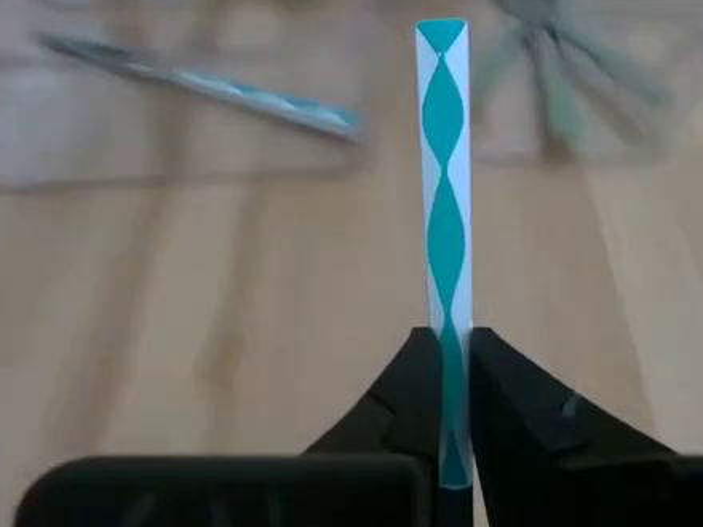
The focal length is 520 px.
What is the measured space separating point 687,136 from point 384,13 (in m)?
0.219

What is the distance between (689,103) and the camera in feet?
1.028

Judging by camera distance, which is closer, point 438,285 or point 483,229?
point 438,285

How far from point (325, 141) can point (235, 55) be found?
3.91 inches

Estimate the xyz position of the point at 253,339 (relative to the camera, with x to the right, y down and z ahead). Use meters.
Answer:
(-0.043, 0.033, 0.232)

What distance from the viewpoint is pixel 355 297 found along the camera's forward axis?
9.52 inches

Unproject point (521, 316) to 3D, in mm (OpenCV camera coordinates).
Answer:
(79, 25, 234)

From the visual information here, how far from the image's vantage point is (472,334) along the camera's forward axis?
3.86 inches

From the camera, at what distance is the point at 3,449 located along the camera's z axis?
21.0 centimetres

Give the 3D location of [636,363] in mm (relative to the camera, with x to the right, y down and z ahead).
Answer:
(127, 45, 220)

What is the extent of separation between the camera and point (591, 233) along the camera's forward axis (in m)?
0.259

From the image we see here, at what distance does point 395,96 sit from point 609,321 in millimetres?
182

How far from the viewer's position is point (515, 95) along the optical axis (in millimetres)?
318

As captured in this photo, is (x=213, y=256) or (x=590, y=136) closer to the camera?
(x=213, y=256)

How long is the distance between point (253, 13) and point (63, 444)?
0.963 ft

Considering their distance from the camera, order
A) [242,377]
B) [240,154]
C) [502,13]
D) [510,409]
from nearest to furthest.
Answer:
[510,409]
[242,377]
[240,154]
[502,13]

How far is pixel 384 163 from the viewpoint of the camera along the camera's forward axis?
0.944 ft

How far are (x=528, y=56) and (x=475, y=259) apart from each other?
0.173 metres

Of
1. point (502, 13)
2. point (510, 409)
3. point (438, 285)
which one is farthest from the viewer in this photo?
point (502, 13)

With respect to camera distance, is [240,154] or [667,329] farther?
[240,154]

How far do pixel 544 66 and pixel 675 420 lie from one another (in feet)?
0.771

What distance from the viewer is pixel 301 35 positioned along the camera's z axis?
13.87 inches

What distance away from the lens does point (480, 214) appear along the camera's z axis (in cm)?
26.7
